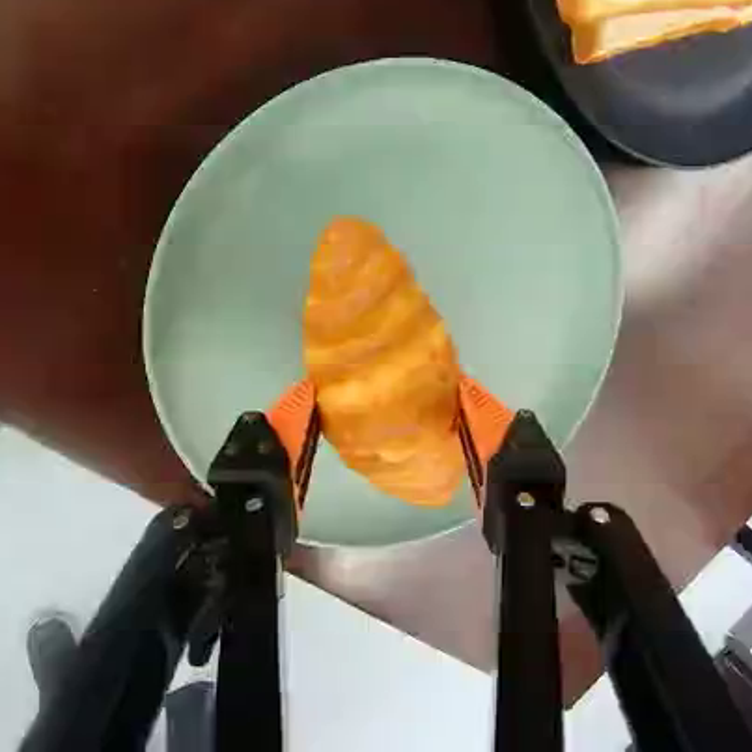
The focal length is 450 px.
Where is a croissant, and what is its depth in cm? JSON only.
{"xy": [379, 355], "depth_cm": 16.5}
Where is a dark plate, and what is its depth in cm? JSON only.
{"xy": [702, 99], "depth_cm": 25.7}
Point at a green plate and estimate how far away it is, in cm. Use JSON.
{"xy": [484, 187], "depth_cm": 22.6}
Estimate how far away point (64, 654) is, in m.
1.014
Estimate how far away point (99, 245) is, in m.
0.188
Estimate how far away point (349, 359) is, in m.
0.167
